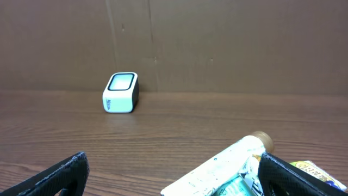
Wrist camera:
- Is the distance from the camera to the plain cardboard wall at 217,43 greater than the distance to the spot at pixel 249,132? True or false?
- True.
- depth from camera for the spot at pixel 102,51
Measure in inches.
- 25 in.
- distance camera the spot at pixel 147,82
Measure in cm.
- 65 cm.
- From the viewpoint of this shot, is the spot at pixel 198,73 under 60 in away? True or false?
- True.
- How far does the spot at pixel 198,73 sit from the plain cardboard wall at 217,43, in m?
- 0.11 m.
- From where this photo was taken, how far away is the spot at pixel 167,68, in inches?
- 24 in.
